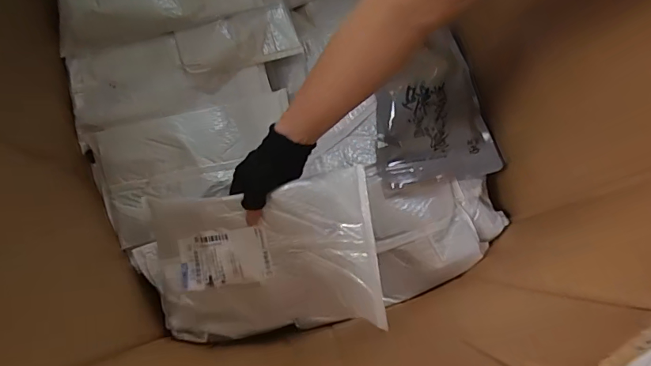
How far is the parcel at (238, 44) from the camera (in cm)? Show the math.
Endpoints: (178, 57), (294, 26)
Actual span ≈ 20.1 cm
Apparent span = √((294 - 178)² + (57 - 26)²) = 120 px
Focal length ≈ 440 px
Distance = focal length × actual span / apparent span = 440 × 20.1 / 120 = 73.7 cm
